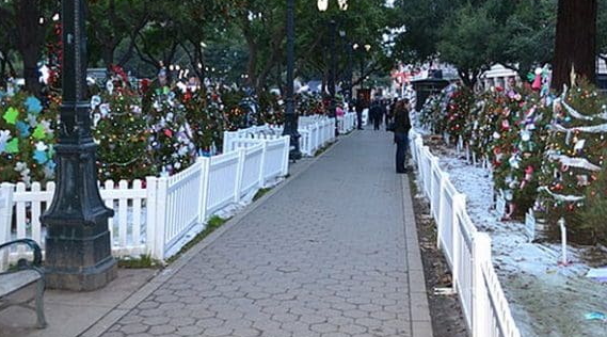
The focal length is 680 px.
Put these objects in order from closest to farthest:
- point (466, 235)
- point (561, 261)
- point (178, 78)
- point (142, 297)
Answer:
1. point (466, 235)
2. point (142, 297)
3. point (561, 261)
4. point (178, 78)

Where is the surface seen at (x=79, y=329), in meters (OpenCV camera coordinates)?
(-1.66, 1.19, 5.15)

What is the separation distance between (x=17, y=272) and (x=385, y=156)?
16.3 metres

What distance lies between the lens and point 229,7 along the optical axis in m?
15.6

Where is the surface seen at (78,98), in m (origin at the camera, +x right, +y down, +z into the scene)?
(-2.03, -0.63, 6.19)

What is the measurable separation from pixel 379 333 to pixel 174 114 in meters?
7.09

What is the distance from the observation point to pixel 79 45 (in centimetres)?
609

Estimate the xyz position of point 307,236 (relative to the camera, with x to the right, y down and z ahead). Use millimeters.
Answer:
(55, 850, 8622)

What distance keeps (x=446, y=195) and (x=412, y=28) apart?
39656mm

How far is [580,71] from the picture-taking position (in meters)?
13.4

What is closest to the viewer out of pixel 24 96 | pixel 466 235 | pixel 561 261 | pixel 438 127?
pixel 466 235

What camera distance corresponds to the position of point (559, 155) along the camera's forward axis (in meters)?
8.43

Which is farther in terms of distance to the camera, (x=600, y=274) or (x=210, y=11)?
(x=210, y=11)

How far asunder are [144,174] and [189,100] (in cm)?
500

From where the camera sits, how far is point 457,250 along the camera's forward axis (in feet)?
18.9

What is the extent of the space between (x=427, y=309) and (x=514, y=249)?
9.31 feet

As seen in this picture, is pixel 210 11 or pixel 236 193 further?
pixel 210 11

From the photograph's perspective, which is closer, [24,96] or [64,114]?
[64,114]

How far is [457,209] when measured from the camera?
18.8 feet

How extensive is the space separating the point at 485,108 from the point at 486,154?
4.18 feet

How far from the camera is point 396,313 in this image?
5.60 metres

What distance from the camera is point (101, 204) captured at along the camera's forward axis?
20.8 feet

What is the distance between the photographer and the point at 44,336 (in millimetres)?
4984
